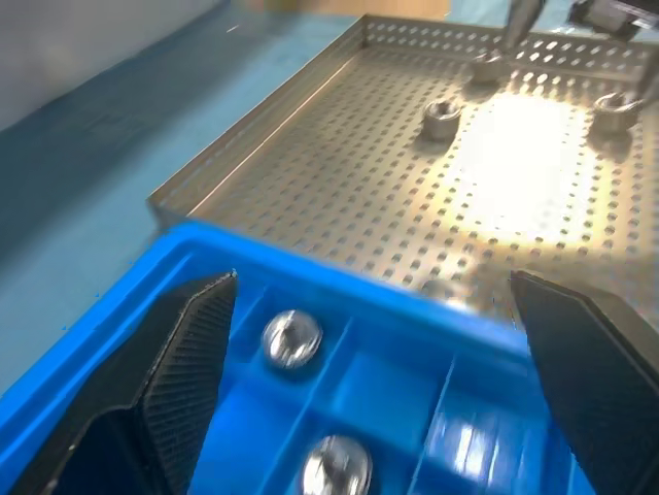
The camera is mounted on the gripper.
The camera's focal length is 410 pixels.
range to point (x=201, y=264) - 250 mm
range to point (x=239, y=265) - 238 mm
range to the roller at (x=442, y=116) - 372 mm
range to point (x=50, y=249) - 333 mm
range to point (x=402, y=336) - 208 mm
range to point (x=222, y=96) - 477 mm
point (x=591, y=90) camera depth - 416 mm
